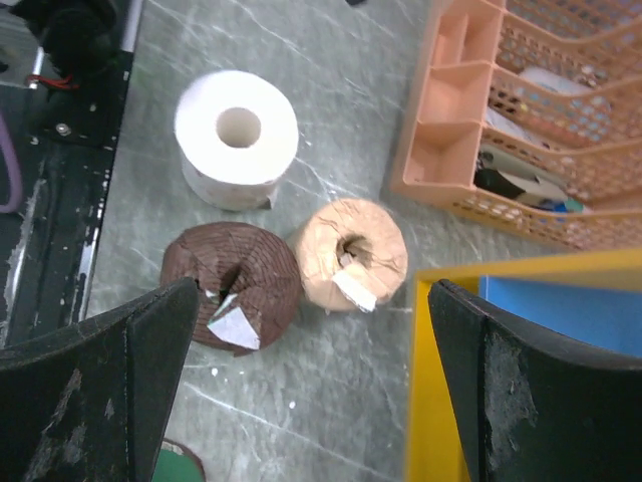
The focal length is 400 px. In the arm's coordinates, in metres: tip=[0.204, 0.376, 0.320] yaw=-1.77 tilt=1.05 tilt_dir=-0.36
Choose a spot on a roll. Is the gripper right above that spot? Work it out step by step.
Roll: pixel (235, 121)
Spot straight below the gripper: (264, 289)
Error right in the picture ~ -0.027 m
Error up in the picture ~ 0.156 m
Picture right, in the arm's axes = (cos(yaw), sin(yaw)) = (cos(-1.77), sin(-1.77)) = (-0.198, -0.980)
Picture up, in the arm's axes = (-sin(yaw), cos(yaw)) = (0.980, -0.198)
Move = error right * picture right + error up * picture up = -0.027 * (-0.198, -0.980) + 0.156 * (0.980, -0.198) = (0.158, -0.004) m
Target = tip + move = (0.204, 0.376) + (0.158, -0.004) = (0.362, 0.372) m
Distance to move = sqrt(0.158**2 + (-0.004)**2) = 0.158 m
Lined up (within 0.02 m)? 0.158 >= 0.02, so no
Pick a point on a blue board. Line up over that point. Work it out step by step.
Blue board: pixel (603, 318)
Spot straight below the gripper: (264, 289)
Error right in the picture ~ 0.346 m
Error up in the picture ~ -0.028 m
Picture right, in the arm's axes = (cos(yaw), sin(yaw)) = (cos(-1.77), sin(-1.77)) = (-0.198, -0.980)
Picture up, in the arm's axes = (-sin(yaw), cos(yaw)) = (0.980, -0.198)
Move = error right * picture right + error up * picture up = 0.346 * (-0.198, -0.980) + (-0.028) * (0.980, -0.198) = (-0.096, -0.334) m
Target = tip + move = (0.204, 0.376) + (-0.096, -0.334) = (0.108, 0.042) m
Distance to move = sqrt((-0.096)**2 + (-0.334)**2) = 0.348 m
Lined up before the move (within 0.02 m)? 0.348 >= 0.02, so no
